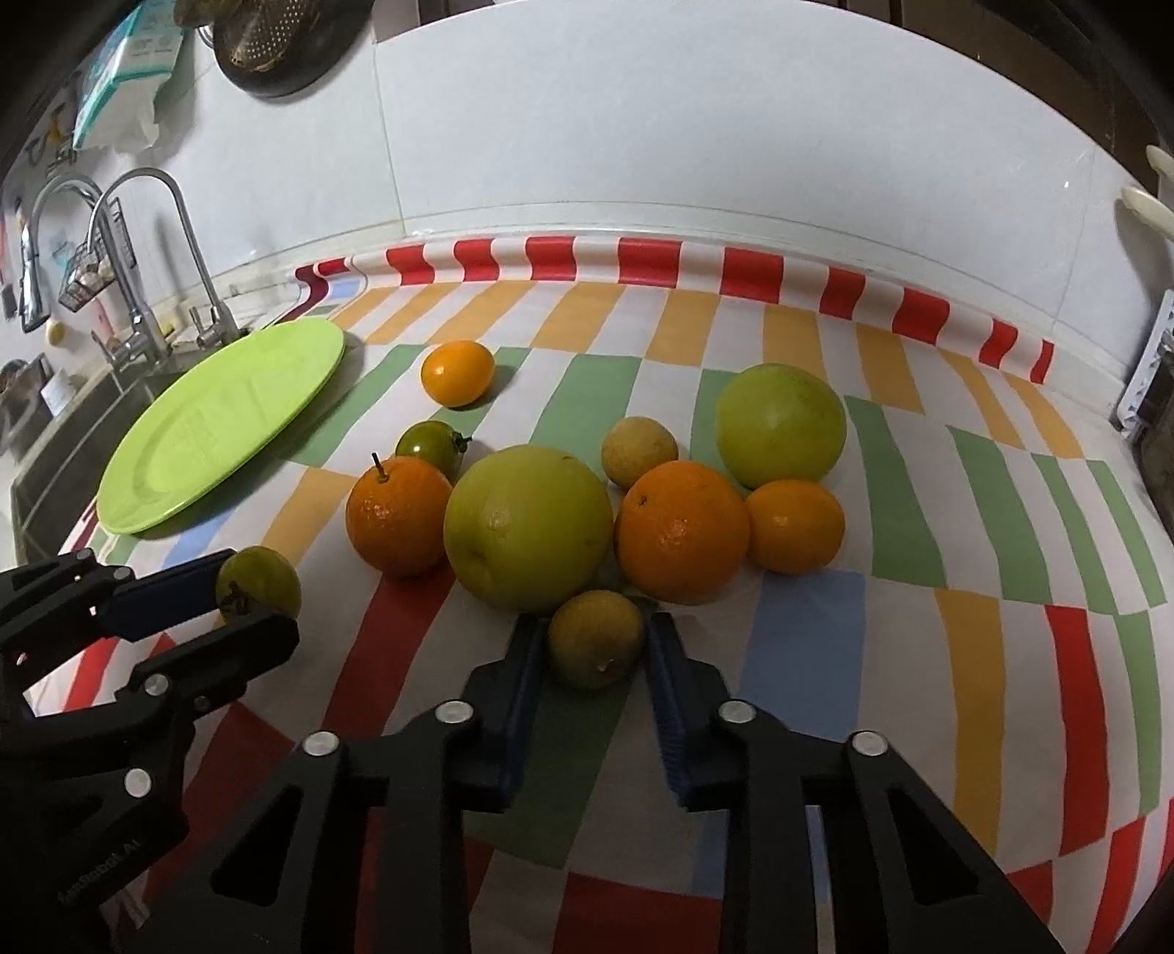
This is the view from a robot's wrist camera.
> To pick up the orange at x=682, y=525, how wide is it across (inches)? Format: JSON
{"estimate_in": 1.5}
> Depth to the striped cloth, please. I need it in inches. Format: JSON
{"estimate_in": 6.9}
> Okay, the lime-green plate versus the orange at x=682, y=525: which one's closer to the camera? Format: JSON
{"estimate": "orange"}
